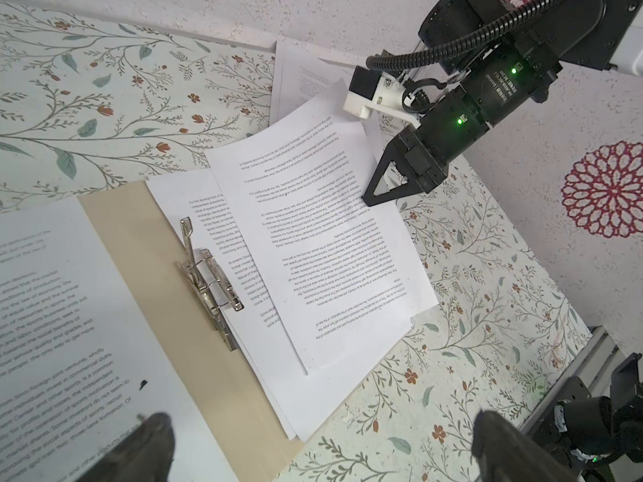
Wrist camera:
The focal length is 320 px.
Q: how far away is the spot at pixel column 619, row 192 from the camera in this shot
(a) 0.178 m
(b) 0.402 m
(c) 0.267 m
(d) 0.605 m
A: d
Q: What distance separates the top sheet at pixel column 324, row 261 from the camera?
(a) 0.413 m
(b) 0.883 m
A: a
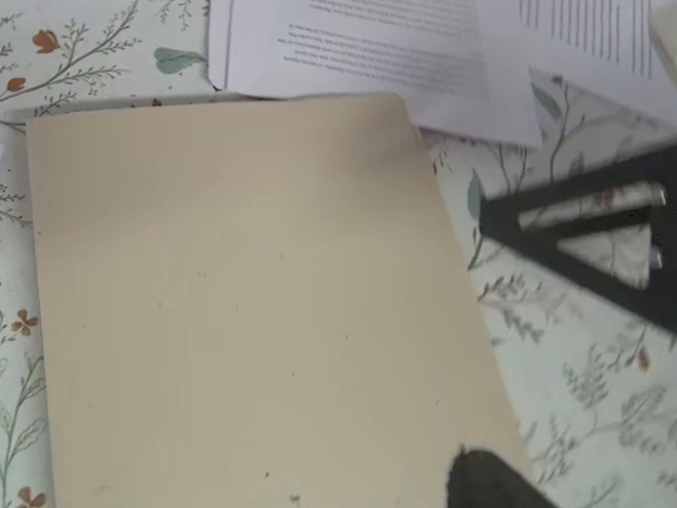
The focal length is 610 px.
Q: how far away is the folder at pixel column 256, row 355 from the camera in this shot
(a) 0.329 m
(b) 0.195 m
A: a
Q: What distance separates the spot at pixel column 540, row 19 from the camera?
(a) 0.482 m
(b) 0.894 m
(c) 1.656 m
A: a
